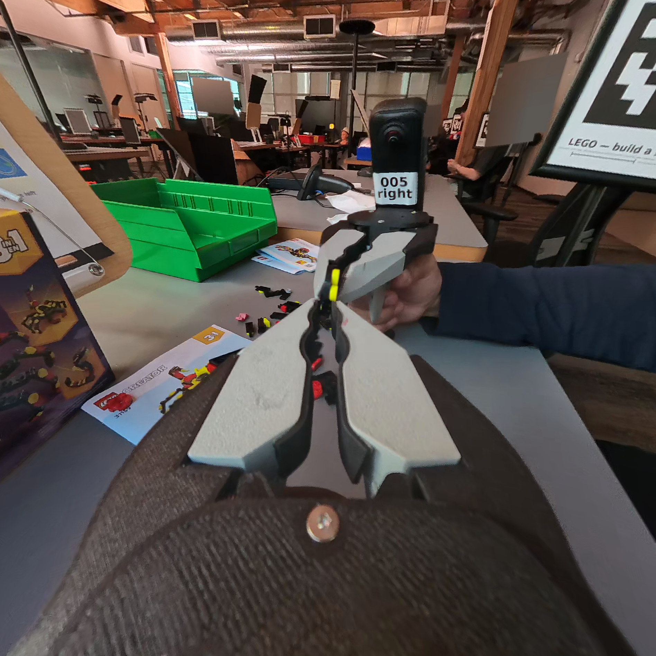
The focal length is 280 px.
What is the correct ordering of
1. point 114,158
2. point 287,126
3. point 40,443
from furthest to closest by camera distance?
1. point 287,126
2. point 114,158
3. point 40,443

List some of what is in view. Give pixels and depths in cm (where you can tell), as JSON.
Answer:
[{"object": "green bin", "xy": [196, 226]}, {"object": "grey table", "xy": [181, 309], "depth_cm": 34.8}, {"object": "small lego assembly", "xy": [332, 283], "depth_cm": 14.6}]

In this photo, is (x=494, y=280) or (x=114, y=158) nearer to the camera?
(x=494, y=280)

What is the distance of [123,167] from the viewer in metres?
1.72

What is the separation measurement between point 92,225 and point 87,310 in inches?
4.20

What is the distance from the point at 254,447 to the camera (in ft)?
0.22

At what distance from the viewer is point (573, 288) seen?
27.7 centimetres

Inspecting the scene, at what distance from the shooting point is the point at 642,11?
0.44 meters

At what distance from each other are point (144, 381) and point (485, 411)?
11.37 inches

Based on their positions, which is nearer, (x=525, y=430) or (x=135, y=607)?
(x=135, y=607)

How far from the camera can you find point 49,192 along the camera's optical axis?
0.862 ft

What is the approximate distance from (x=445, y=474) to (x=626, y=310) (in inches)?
12.83

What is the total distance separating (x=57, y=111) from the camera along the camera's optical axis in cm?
474.7

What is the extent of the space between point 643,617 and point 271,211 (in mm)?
579

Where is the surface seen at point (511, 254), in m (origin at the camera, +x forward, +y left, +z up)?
(1.229, -0.811, 0.327)

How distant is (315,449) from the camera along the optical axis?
0.20 metres

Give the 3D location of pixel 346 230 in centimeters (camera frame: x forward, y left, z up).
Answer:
(23.7, -1.6, 8.3)

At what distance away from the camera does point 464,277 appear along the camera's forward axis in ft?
0.99
